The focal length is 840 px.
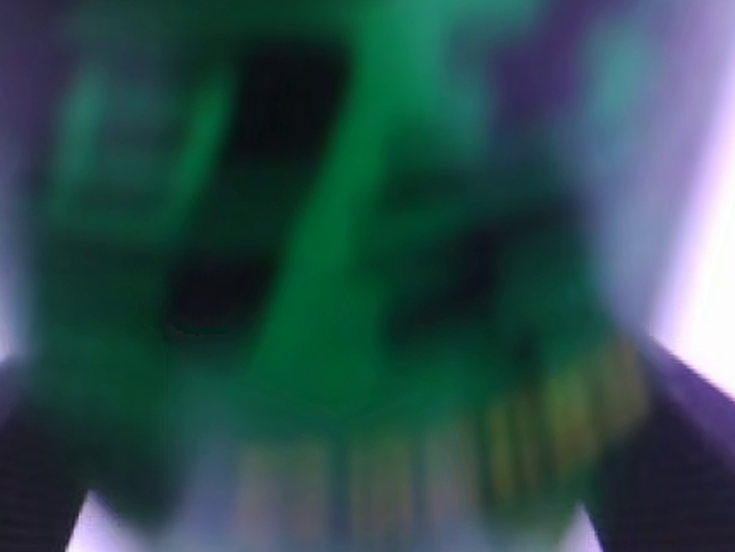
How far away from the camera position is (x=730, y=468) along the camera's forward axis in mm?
84

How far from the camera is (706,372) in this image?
0.680 feet

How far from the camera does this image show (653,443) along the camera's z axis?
0.098 meters

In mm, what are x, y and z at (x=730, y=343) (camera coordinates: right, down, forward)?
(90, 17, 216)

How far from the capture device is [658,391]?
0.099m

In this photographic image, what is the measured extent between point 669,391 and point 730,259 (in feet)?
0.530

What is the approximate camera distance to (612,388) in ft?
0.343

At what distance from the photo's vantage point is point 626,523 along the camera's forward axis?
0.353 feet

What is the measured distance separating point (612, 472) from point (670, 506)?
0.045ft

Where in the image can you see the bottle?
(340, 174)

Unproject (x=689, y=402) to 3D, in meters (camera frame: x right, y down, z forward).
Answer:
(0.036, 0.014, 0.096)

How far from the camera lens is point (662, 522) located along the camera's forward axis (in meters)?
0.097

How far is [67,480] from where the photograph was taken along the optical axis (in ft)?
0.362
